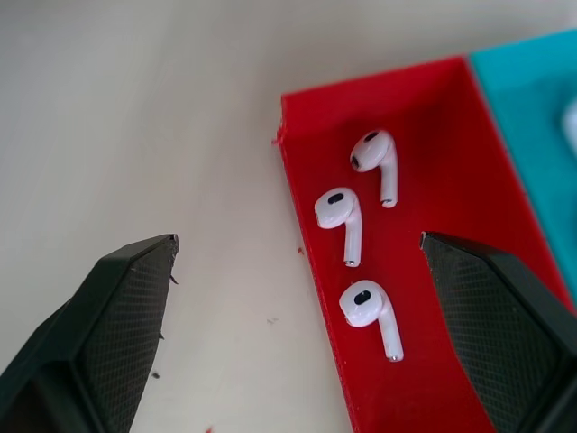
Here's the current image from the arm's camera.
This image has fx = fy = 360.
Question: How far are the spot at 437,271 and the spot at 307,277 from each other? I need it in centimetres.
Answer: Roughly 10 cm.

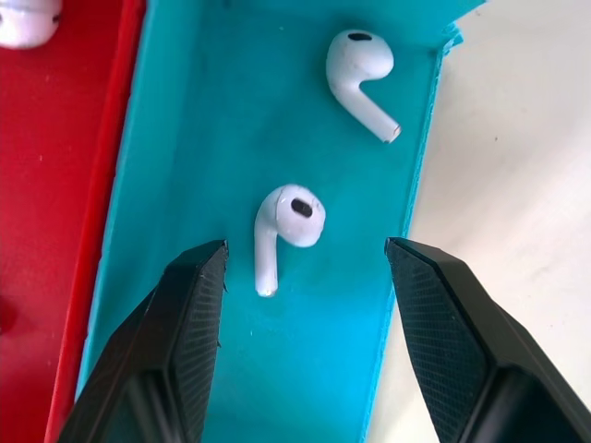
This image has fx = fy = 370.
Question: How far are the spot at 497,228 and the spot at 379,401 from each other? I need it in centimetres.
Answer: Roughly 8 cm.

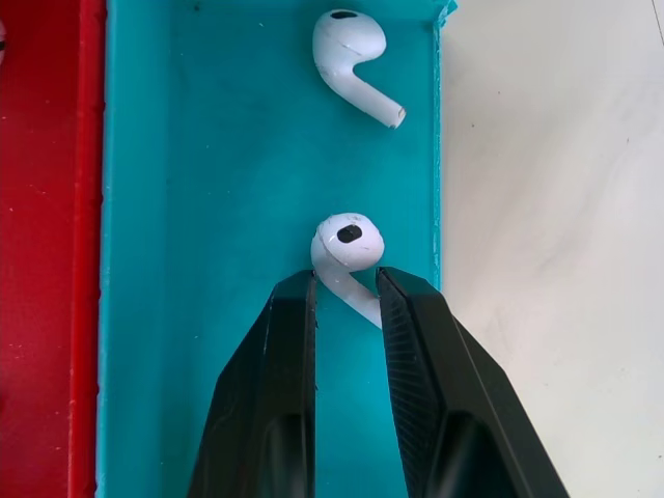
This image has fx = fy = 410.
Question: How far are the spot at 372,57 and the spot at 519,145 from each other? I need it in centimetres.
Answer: Roughly 6 cm.

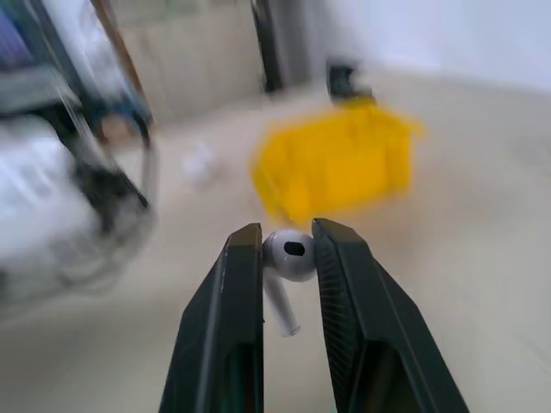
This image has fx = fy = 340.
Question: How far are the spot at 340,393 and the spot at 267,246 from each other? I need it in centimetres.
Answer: Roughly 4 cm.

